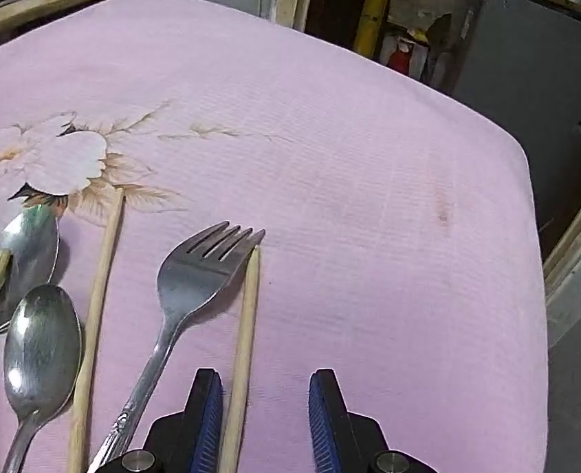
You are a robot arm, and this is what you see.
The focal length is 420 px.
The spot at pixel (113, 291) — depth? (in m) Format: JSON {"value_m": 0.147}
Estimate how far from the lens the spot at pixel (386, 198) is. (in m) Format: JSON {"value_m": 0.213}
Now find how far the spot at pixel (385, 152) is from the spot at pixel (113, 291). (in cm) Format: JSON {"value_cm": 17.5}
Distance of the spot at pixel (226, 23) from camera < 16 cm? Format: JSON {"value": false}
